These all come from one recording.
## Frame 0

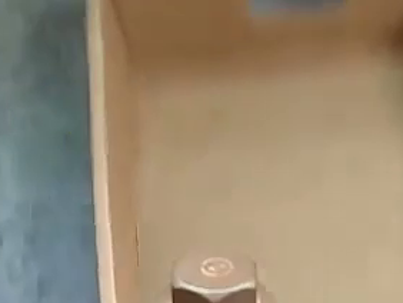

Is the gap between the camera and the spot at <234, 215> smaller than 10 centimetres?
nope
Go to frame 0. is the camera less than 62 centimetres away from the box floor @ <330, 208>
yep
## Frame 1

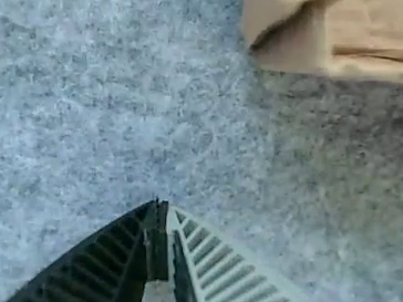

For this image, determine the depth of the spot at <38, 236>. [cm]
12.0
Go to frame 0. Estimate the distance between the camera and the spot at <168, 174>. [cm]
30.4
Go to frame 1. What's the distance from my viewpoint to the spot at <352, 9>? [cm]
11.2
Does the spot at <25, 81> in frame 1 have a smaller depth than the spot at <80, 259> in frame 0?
yep
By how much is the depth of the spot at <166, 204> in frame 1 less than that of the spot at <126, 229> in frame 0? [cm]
15.3
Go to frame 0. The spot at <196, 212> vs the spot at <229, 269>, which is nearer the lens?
spot at <229, 269>
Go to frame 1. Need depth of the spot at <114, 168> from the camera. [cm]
11.8
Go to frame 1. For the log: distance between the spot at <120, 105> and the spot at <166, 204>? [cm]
2.6
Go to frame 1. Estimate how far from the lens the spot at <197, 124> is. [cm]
11.8
